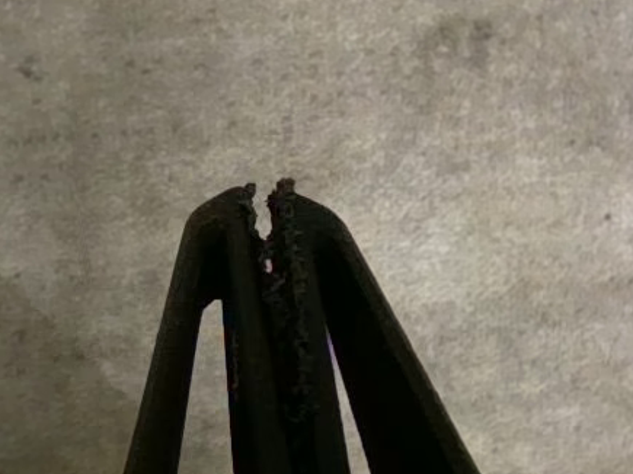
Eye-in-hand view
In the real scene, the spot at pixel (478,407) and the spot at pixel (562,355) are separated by two inches, point to point.
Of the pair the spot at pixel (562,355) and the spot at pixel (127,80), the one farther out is the spot at pixel (562,355).
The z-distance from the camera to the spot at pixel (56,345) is eighteen inches.
